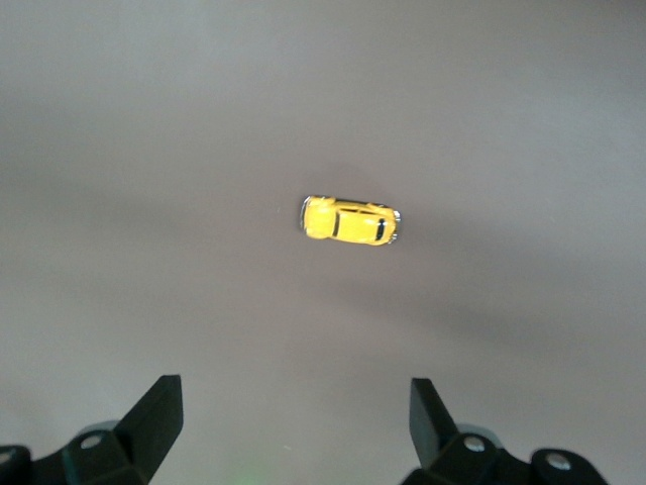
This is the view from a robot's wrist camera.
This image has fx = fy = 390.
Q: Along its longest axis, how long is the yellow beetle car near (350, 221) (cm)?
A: Approximately 11.1 centimeters.
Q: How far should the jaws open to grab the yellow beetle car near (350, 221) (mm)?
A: I'd put it at 47 millimeters.
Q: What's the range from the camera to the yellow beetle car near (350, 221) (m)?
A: The yellow beetle car near (350, 221) sits about 0.427 meters away.
